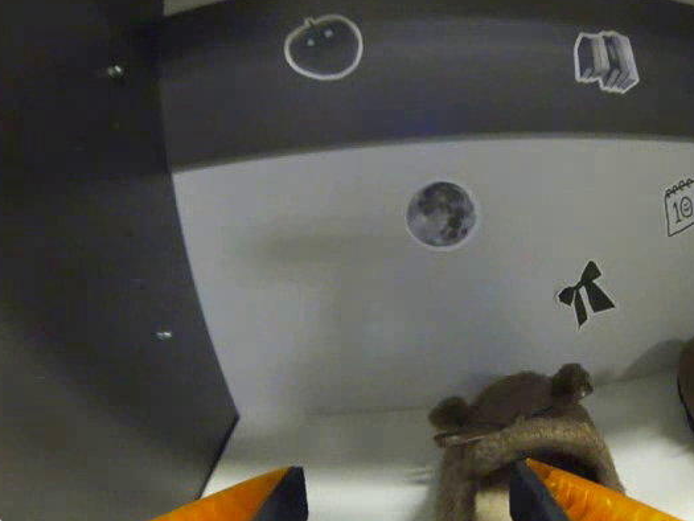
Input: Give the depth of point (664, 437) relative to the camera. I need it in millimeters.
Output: 184 millimeters.
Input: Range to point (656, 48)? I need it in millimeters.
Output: 164 millimeters.
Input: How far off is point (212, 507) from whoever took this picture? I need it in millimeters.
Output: 105 millimeters.
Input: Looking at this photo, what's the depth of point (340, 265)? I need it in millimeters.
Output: 245 millimeters.
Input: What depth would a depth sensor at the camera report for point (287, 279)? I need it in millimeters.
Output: 253 millimeters.
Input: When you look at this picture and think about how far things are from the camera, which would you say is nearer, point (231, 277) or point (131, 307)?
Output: Point (131, 307).
